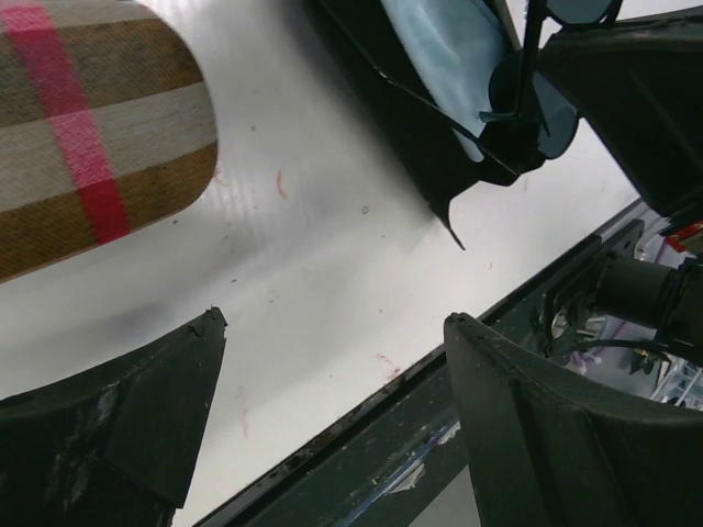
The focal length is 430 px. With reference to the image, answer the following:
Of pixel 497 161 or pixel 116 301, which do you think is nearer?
pixel 116 301

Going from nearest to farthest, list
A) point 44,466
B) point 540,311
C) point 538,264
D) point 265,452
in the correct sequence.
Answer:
point 44,466 → point 265,452 → point 538,264 → point 540,311

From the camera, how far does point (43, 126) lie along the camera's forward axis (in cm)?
10.0

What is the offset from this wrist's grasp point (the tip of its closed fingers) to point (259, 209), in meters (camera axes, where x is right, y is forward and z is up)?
(-0.034, 0.035, 0.044)

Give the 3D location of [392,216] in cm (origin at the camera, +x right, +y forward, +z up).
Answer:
(2.1, 23.7, 2.9)

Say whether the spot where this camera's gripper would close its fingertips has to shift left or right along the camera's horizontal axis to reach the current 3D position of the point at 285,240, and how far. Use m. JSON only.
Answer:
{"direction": "left", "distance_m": 0.025}

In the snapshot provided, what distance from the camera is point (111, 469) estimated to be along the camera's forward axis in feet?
0.262

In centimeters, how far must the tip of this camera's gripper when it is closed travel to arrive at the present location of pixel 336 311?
8.1

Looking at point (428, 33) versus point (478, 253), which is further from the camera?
point (478, 253)

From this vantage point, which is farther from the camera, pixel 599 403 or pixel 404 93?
pixel 404 93

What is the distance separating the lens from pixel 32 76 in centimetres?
9.6

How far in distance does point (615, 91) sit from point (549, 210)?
0.204m

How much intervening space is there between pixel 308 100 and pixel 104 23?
9.0cm

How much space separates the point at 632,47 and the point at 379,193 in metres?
0.120

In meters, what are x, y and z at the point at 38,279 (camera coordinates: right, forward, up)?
(-0.104, 0.140, -0.003)

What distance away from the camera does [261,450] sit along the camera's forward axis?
22.2 cm

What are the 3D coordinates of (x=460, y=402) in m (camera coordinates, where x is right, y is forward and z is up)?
(0.033, 0.131, -0.041)

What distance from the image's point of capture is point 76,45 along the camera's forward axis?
0.332 ft

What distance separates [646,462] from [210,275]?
16.0 centimetres

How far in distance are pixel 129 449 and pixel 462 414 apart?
89 millimetres

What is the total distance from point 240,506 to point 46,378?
124mm

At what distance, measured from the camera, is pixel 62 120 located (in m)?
0.102

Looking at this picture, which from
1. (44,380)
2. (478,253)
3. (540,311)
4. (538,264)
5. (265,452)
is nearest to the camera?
(44,380)

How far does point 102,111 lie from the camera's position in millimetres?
107

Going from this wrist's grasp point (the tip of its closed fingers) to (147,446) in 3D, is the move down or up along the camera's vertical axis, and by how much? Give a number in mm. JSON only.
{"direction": "down", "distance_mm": 20}

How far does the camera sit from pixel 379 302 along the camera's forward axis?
0.817ft

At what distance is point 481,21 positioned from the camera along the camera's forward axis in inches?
8.33
